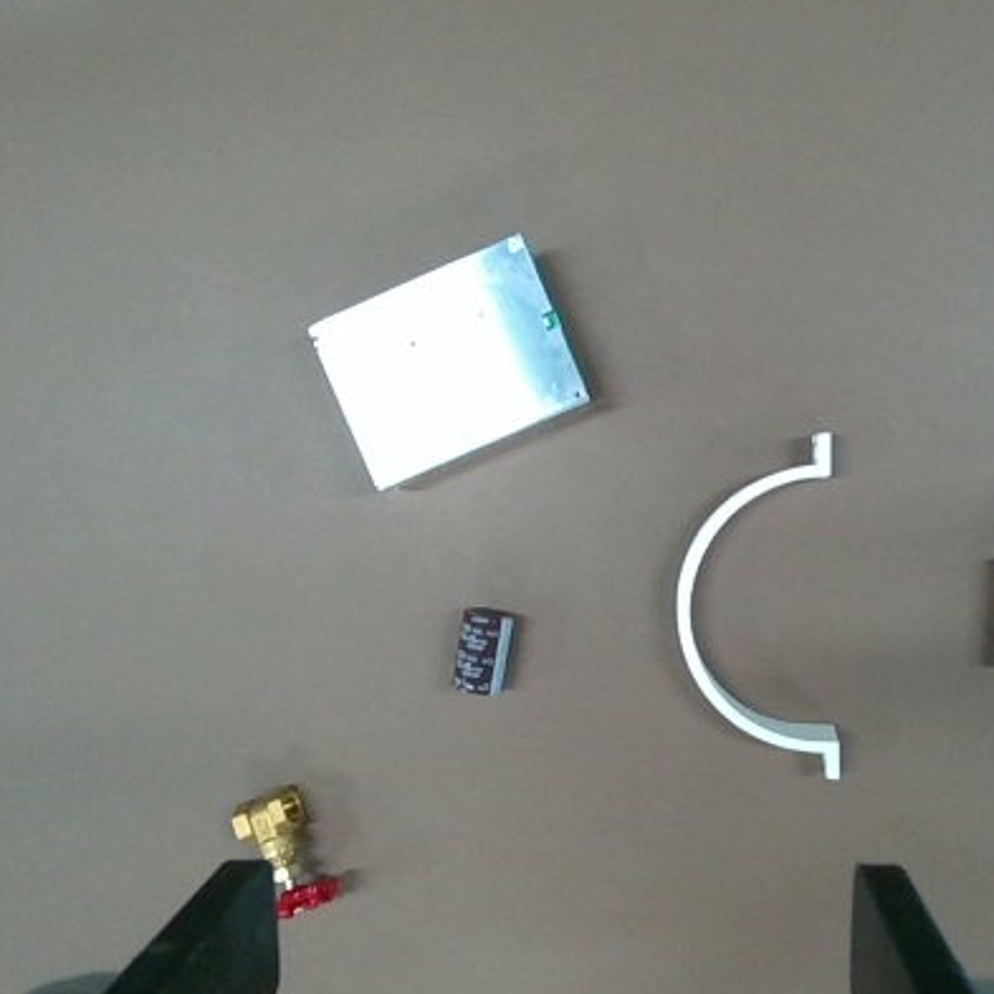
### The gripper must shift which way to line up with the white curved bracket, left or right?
right

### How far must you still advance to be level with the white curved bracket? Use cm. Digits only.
40.1

